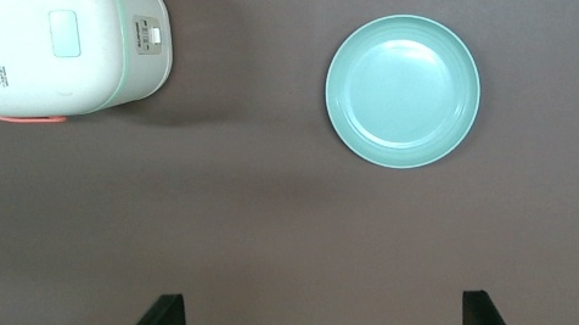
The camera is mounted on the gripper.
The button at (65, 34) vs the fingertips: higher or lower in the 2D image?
higher
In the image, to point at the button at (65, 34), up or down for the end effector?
up
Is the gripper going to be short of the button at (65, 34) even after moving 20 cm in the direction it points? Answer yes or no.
yes
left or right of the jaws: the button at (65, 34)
left
